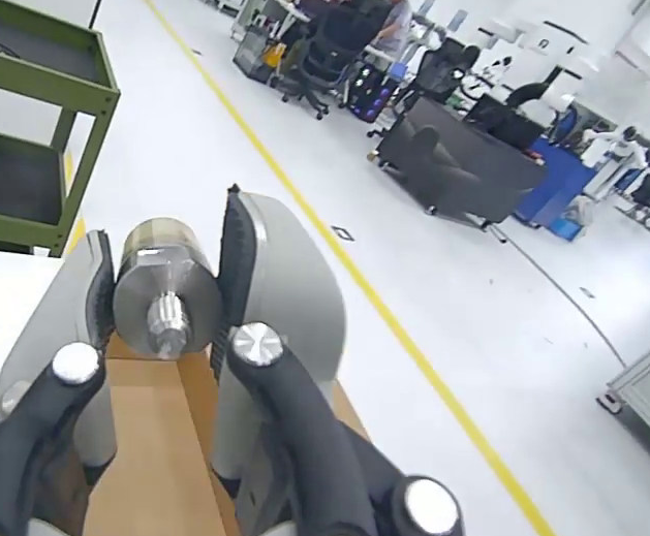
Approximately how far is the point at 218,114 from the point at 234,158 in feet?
1.782

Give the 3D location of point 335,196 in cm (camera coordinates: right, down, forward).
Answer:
(5.1, -39.7, 278.8)

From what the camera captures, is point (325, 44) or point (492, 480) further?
point (325, 44)

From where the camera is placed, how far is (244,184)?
7.747 ft

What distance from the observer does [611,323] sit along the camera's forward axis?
3.353 m

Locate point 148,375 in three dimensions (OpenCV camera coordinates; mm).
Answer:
(-214, 133, 586)

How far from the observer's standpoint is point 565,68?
9.935ft

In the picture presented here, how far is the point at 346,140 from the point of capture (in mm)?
3690

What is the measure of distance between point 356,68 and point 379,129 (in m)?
0.582

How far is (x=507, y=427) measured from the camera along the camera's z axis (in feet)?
6.459

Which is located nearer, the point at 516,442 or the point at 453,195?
the point at 516,442

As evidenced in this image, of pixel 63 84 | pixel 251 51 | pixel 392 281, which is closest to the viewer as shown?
pixel 63 84

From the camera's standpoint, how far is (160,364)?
608 millimetres

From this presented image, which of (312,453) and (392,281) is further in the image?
(392,281)

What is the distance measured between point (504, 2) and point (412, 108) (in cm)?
338.9

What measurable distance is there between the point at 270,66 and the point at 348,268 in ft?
7.668

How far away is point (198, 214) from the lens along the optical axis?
1957mm

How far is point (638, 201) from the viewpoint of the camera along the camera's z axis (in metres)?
5.705

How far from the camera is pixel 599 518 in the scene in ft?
6.063

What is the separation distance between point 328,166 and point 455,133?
795mm

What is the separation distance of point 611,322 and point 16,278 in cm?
349.3

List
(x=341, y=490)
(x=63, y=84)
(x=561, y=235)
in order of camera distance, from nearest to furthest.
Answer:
1. (x=341, y=490)
2. (x=63, y=84)
3. (x=561, y=235)

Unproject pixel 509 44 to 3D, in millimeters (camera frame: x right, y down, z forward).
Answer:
(1169, -1430, 3386)
